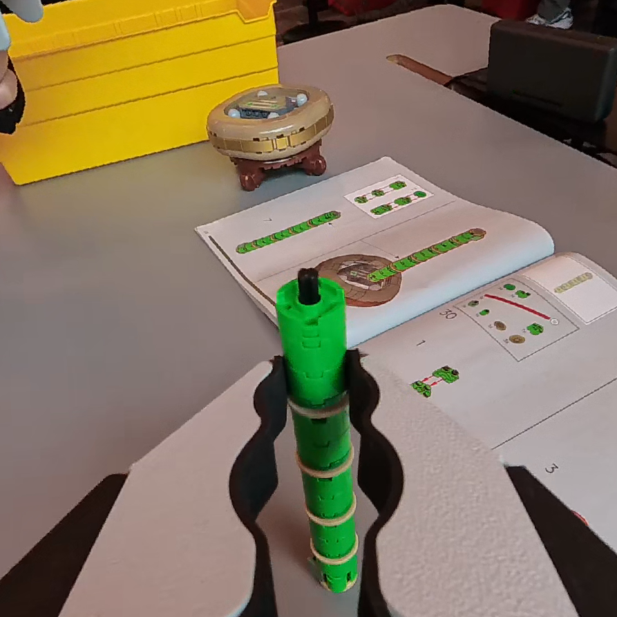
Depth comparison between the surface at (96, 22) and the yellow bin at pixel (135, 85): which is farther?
the surface at (96, 22)
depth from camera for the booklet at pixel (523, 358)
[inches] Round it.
about 11 inches
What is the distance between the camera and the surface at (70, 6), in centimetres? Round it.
about 68 centimetres
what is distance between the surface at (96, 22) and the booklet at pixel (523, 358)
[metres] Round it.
about 0.63 metres
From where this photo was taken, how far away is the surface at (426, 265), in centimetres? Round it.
about 35 centimetres
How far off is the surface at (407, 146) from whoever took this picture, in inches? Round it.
about 20 inches
